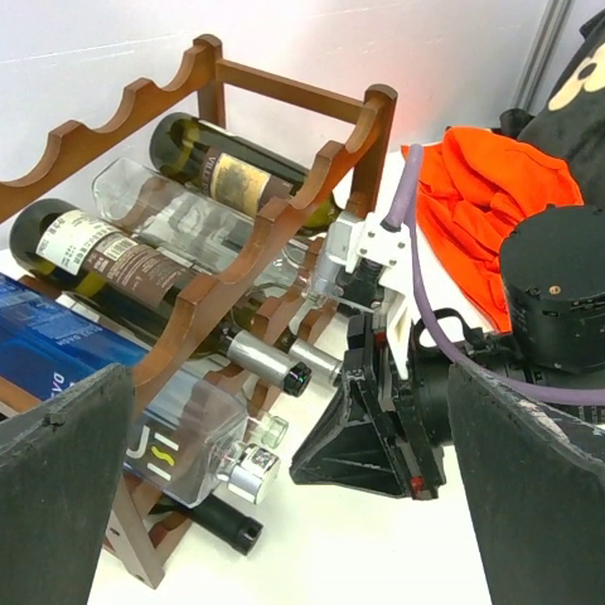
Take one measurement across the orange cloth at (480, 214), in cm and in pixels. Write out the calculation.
Real span ~ 20.7 cm
Endpoints: (448, 272), (521, 144)
Span in the image = sqrt((521 - 448)**2 + (272 - 144)**2) = 147 px
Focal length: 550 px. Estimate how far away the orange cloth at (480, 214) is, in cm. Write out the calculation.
Distance = focal length * real span / span in the image = 550 * 20.7 / 147 = 77.4 cm
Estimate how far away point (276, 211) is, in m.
0.400
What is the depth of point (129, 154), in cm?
65.6
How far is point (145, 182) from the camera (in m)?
0.578
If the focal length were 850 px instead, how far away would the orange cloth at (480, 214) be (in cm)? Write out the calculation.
Distance = focal length * real span / span in the image = 850 * 20.7 / 147 = 119.7 cm
